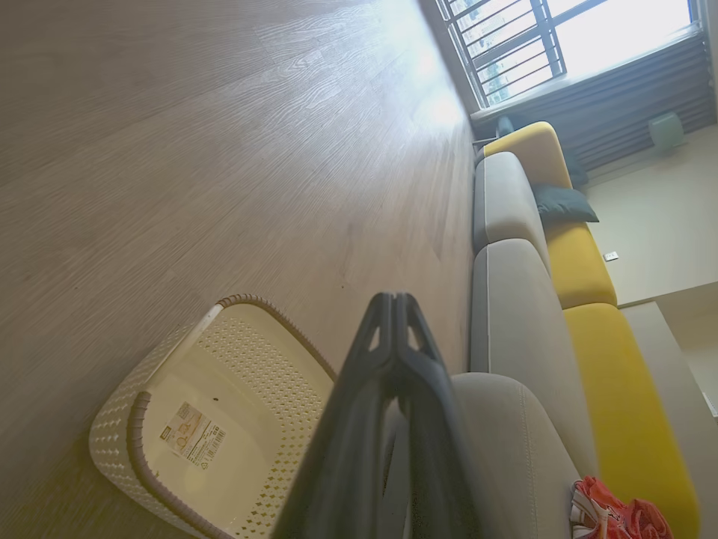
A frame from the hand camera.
What distance is point column 613, row 68 from the camera at? (Unit: centimetres) Answer in a sentence.
Answer:
Measured from the camera, point column 613, row 68 is 288.4 centimetres away.
What's the distance from my viewpoint to the clothing seen at column 612, row 516? (Unit: centimetres) Answer in a sentence.
Answer:
The clothing seen at column 612, row 516 sits 60.4 centimetres from the camera.
Of point column 305, row 48 and point column 472, row 126, which lies nearer to the camera? Answer in a sentence.
Answer:
Looking at point column 305, row 48 and point column 472, row 126, the camera sits closer to point column 305, row 48.
Tell me the distance from the viewpoint to point column 313, row 168. (Unit: centimetres) Answer in a sentence.
Answer:
By my estimate, point column 313, row 168 is 95.7 centimetres from the camera.
